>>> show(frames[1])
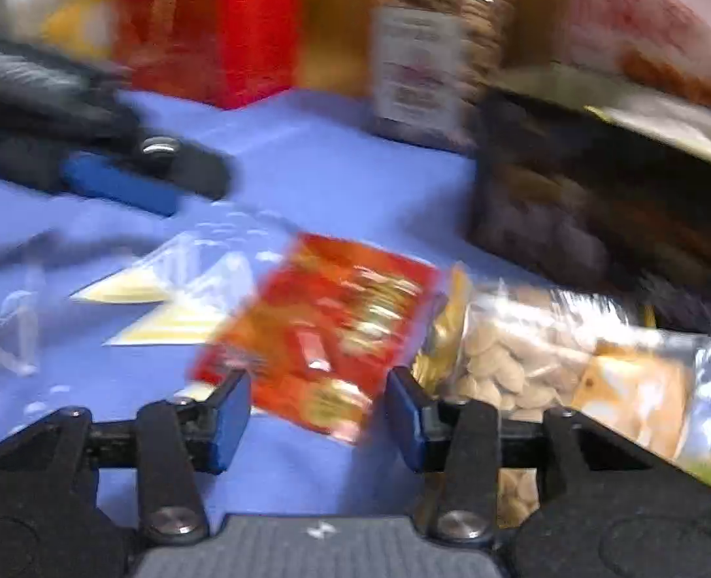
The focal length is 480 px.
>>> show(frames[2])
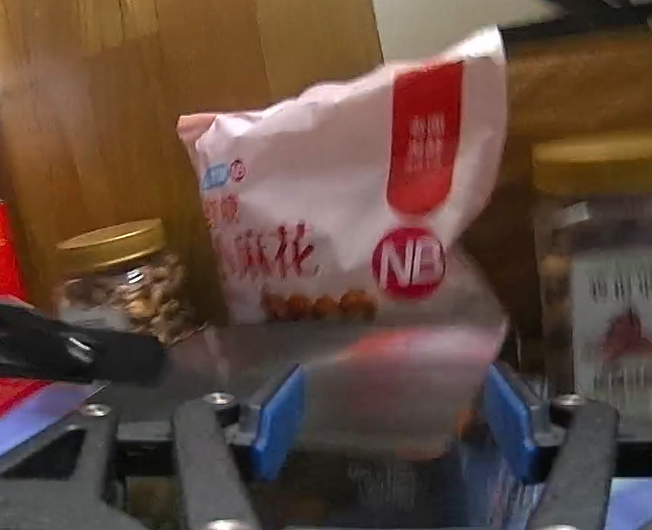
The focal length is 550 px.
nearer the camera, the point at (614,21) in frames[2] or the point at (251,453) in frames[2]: The point at (251,453) in frames[2]
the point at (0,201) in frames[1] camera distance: 10 in
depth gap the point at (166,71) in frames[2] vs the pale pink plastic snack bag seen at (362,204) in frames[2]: 4 in
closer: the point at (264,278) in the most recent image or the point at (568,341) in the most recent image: The point at (568,341) in the most recent image
